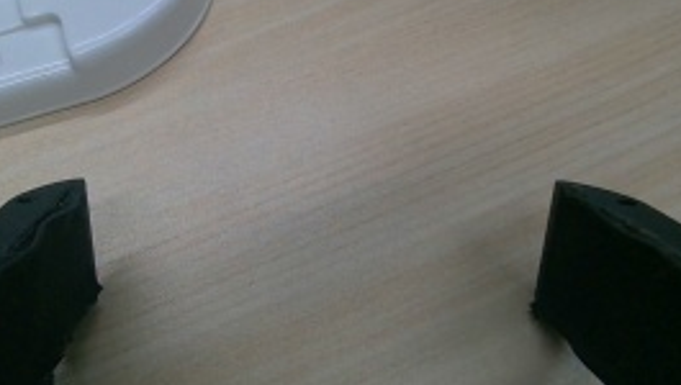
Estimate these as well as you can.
Depth to pixel (535,34), please.
1. 43.2 centimeters
2. 24.8 centimeters
3. 14.2 centimeters
4. 75.2 centimeters
3
Estimate how far from the lens pixel (564,227) is.
1. 40.7 centimeters
2. 19.1 centimeters
3. 9.0 centimeters
3
How far is pixel (438,309) from me, looking through this camera?
1. 20.9 centimeters
2. 5.8 centimeters
3. 11.0 centimeters
3
what is distance of pixel (546,39) to the camera
1. 14.2 centimeters
2. 23.4 centimeters
1
